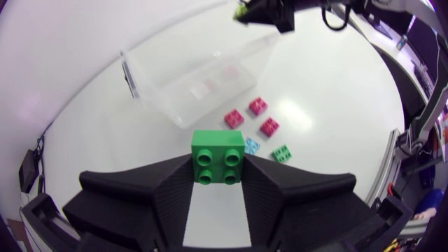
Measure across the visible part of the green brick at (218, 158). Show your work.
Real size ~ 3.5 cm
Endpoints: (218, 131), (218, 183)
Size in pixels = 183 - 131 = 52 px
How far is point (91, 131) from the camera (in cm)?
36.4
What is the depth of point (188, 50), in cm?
46.7
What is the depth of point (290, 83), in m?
0.393
